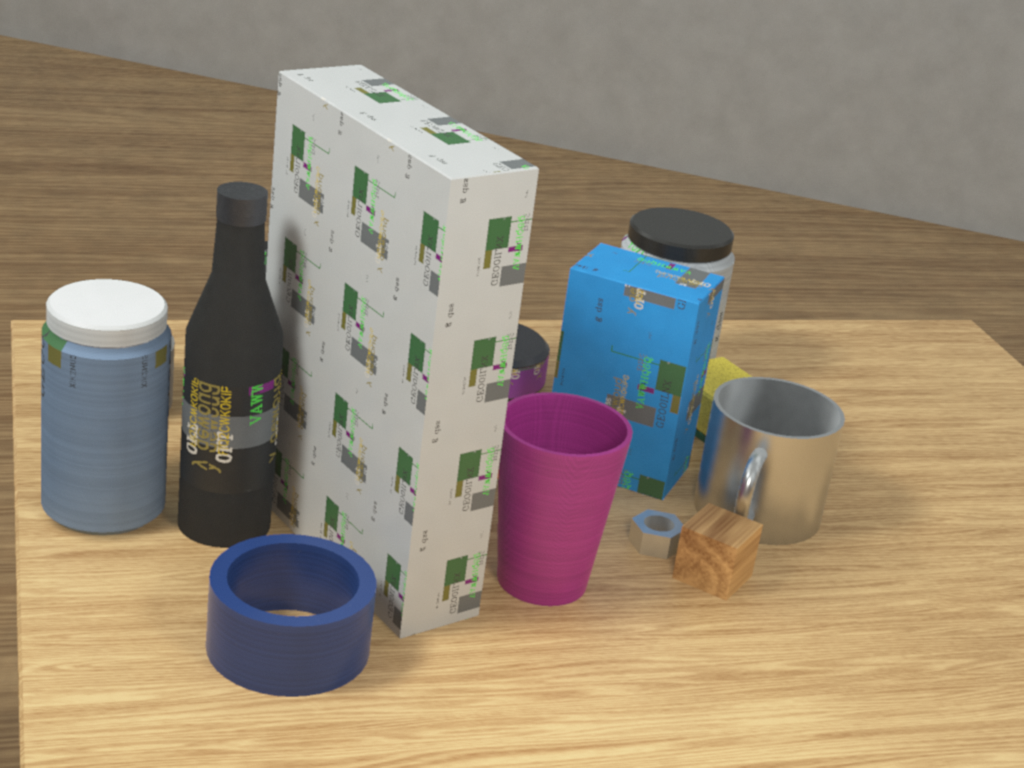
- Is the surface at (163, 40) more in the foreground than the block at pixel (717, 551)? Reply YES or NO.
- NO.
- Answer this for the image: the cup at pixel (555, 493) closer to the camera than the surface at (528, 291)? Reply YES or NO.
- YES.
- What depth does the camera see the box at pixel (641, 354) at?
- Around 1193 mm.
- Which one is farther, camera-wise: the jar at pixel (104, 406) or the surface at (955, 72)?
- The surface at (955, 72).
